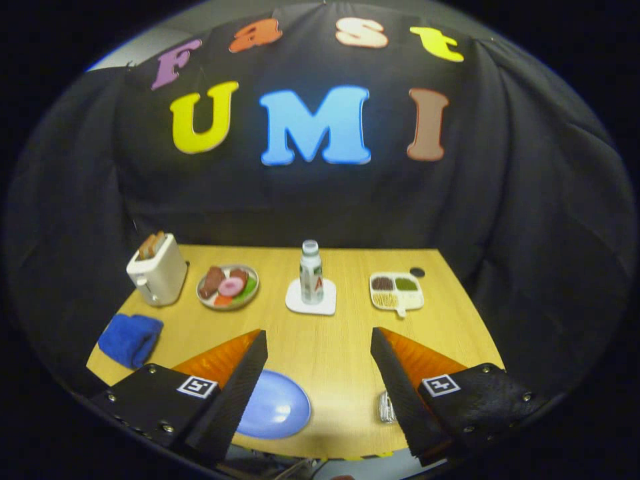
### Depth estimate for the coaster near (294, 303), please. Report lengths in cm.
58.1 cm

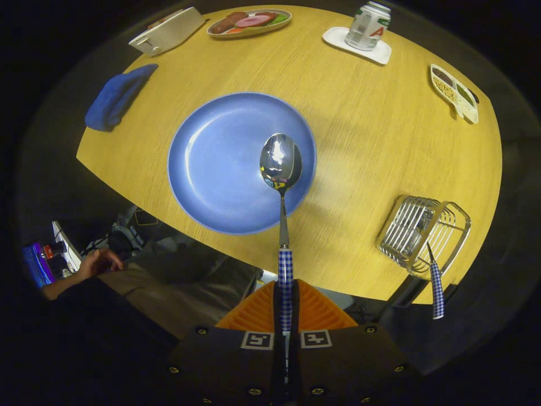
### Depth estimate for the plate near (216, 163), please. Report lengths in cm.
25.1 cm

